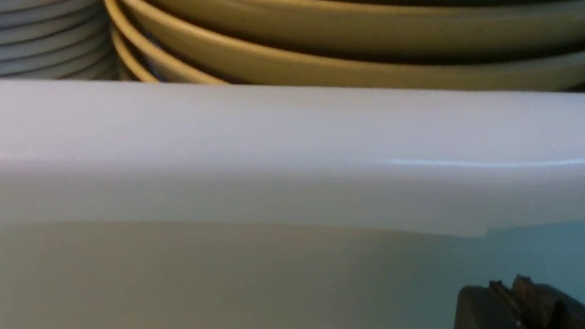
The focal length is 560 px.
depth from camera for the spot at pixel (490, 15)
0.152 meters
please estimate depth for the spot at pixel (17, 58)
0.219 meters
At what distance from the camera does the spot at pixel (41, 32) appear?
0.217 meters
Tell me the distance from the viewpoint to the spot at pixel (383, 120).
0.134 meters
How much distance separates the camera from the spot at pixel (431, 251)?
0.147 meters
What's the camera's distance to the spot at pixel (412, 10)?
0.150 meters
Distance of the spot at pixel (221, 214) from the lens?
0.132 meters
